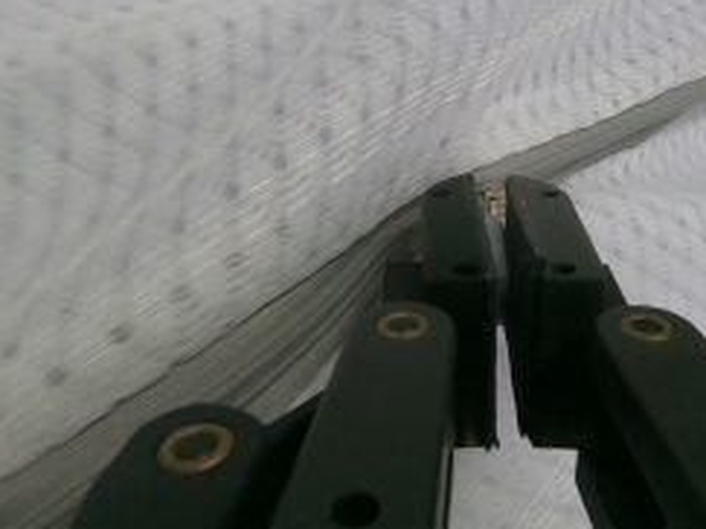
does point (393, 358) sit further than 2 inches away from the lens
Yes.
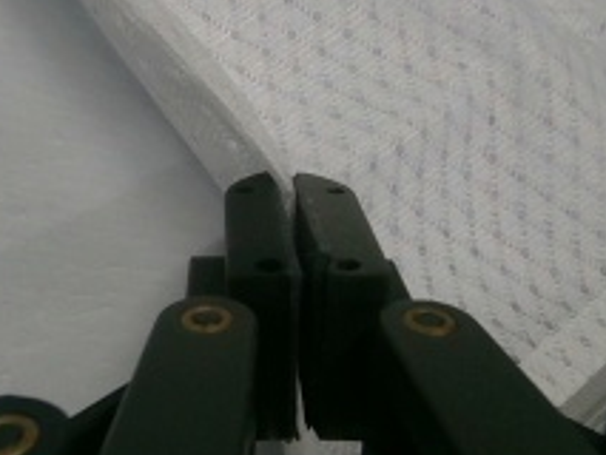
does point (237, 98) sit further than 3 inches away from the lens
Yes.
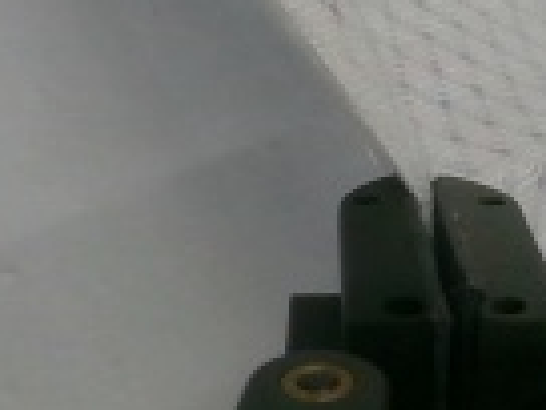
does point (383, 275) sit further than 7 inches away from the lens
No.
